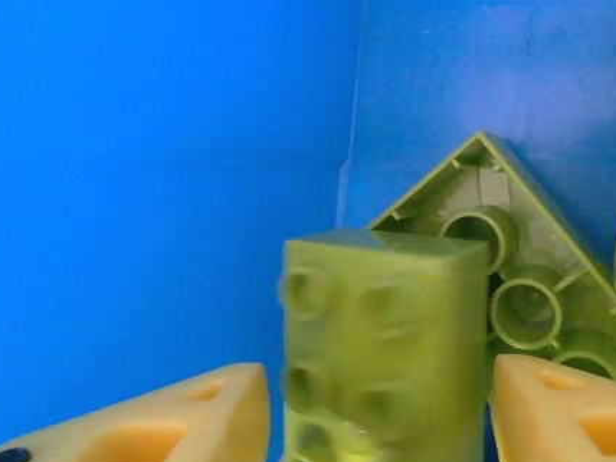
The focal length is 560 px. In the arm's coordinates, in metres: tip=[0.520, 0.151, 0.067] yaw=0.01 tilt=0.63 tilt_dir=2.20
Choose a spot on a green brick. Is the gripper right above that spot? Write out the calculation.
Green brick: at (379, 373)
Going straight down, the gripper lands at: (379, 384)
Gap right in the picture ≈ 0.004 m
Gap up in the picture ≈ 0.005 m
Picture right, in the arm's axes = (cos(yaw), sin(yaw)) = (cos(0.01), sin(0.01)) = (1.000, 0.010)
Picture up, in the arm's axes = (-sin(yaw), cos(yaw)) = (-0.010, 1.000)
Move = gap right * picture right + gap up * picture up = 0.004 * (1.000, 0.010) + 0.005 * (-0.010, 1.000) = (0.004, 0.005) m
Target = tip + move = (0.520, 0.151) + (0.004, 0.005) = (0.524, 0.156) m
Distance to move = sqrt(0.004^2 + 0.005^2) = 0.006 m
Lined up (within 0.02 m)? 0.006 < 0.02, so yes
